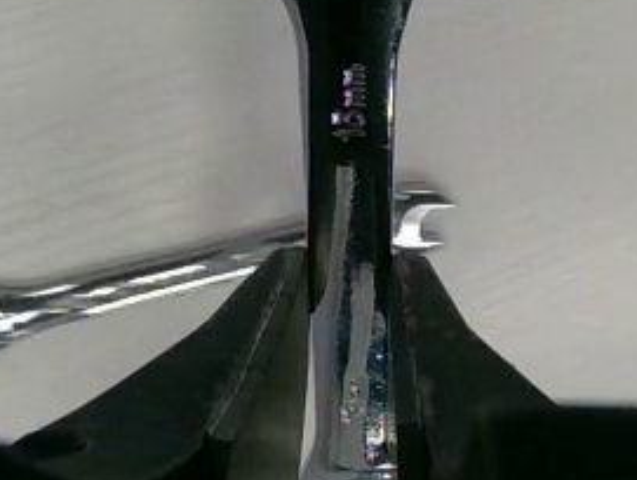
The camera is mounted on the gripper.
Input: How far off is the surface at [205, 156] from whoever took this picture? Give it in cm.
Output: Around 21.6 cm.
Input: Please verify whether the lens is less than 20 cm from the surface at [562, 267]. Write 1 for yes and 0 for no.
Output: 0
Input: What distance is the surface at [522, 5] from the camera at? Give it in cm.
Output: Looks like 21.9 cm.
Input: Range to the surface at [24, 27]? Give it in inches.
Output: Estimated at 7.5 in.
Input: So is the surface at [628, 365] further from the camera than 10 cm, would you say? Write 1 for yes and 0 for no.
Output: 1
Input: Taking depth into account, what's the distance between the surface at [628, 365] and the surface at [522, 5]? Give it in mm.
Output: About 128 mm.
